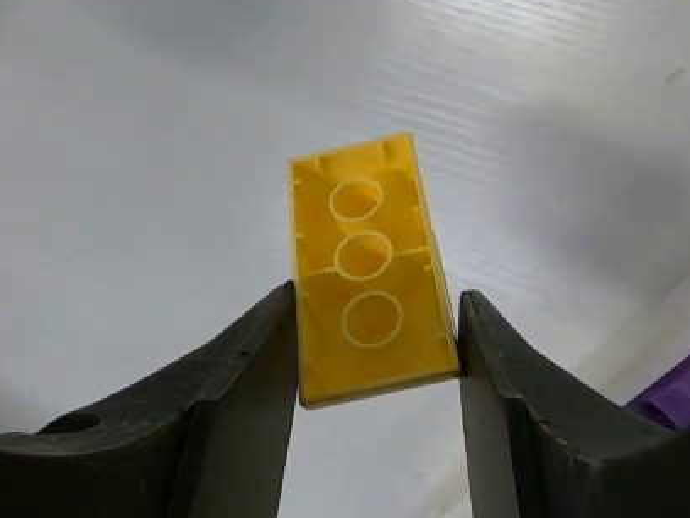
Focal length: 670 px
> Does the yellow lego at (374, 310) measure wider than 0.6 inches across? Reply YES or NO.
YES
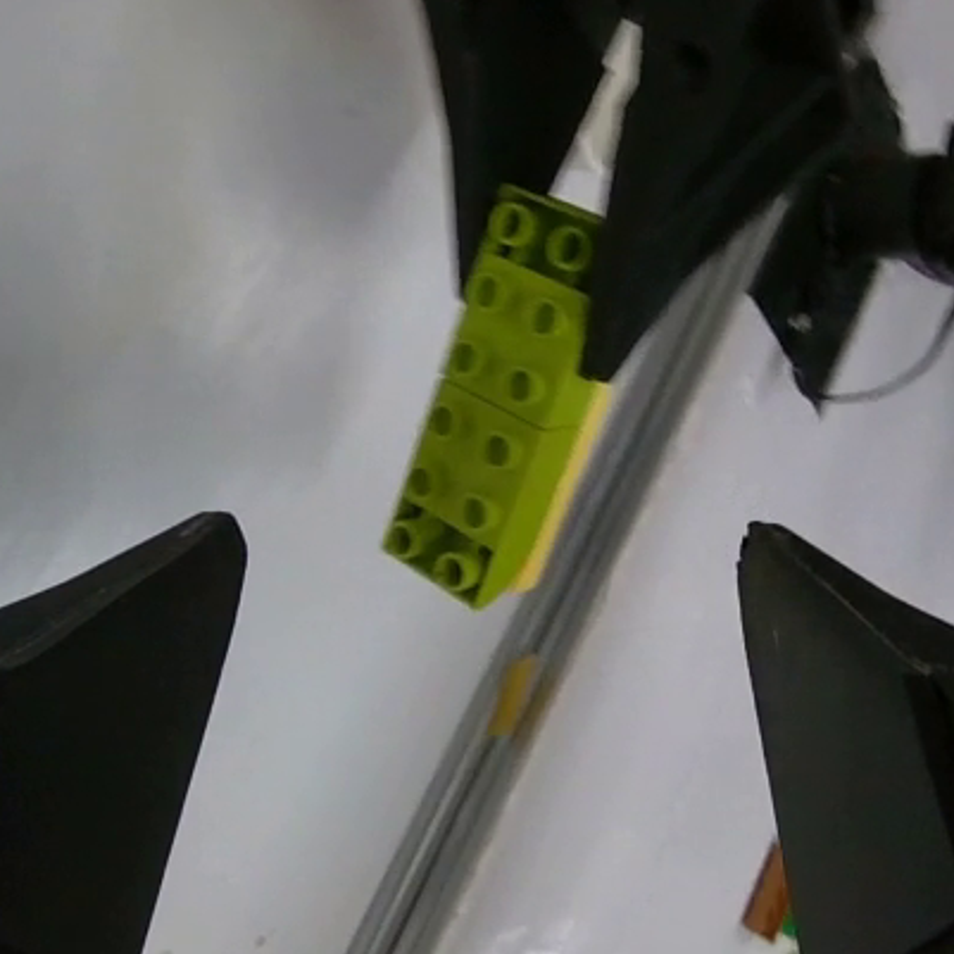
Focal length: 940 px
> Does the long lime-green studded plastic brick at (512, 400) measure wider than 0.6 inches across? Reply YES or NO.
YES
